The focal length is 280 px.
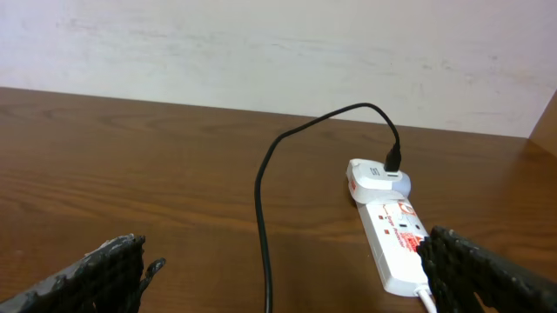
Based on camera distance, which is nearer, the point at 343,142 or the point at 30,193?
the point at 30,193

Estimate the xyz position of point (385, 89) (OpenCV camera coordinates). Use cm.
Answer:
(23.1, -13.9, 59.1)

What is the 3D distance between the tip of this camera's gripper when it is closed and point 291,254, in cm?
21.7

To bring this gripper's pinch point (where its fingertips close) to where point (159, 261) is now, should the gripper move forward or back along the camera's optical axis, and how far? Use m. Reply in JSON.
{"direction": "forward", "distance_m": 0.173}

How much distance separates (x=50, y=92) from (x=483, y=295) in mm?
788

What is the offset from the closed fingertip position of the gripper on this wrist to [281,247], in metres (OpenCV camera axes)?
(0.006, 0.065, 0.212)

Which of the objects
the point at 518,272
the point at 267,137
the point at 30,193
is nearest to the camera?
the point at 518,272

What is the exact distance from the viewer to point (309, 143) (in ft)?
1.68

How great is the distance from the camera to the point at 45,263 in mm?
266

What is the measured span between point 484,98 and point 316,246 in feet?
1.75

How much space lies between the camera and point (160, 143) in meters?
0.47

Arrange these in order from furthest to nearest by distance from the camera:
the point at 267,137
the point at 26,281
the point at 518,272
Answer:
1. the point at 267,137
2. the point at 26,281
3. the point at 518,272

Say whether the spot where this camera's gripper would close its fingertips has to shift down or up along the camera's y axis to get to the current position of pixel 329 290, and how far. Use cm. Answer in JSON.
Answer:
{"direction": "down", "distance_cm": 9.4}

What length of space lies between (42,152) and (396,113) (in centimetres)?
65.3

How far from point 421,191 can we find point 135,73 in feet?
1.92

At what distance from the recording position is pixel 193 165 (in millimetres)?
424

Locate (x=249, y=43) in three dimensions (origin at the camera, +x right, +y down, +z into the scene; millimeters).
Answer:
(-52, -219, 554)

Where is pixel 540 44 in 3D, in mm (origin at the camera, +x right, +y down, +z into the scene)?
(505, -211, 534)

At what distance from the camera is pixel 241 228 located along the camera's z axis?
32.5cm

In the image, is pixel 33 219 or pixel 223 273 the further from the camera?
pixel 33 219

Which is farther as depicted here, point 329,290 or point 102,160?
point 102,160

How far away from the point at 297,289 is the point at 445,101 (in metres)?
0.54

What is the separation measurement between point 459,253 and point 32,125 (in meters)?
0.63

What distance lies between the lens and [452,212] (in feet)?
1.25

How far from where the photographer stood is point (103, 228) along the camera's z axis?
0.31 metres

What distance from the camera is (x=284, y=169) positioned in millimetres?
434

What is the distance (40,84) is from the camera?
0.61 metres
